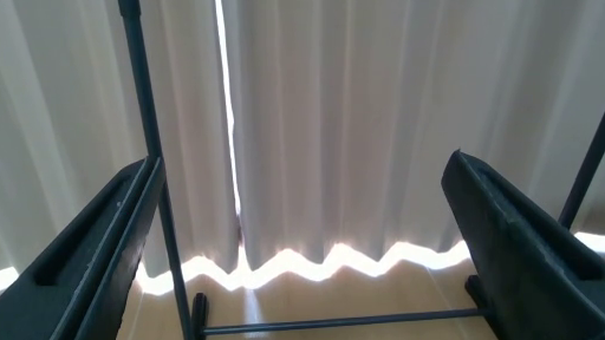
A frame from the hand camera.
- depth to point column 498, row 97: 95 centimetres.
- distant one of point column 401, row 18, point column 518, row 178: Point column 518, row 178.
- further back: point column 26, row 123 or point column 346, row 246: Point column 346, row 246.
- estimated depth of point column 340, row 117: 94 centimetres.
- d(point column 401, row 18, point column 340, row 117): 25 centimetres.
- point column 239, row 201 camera distance: 101 centimetres.
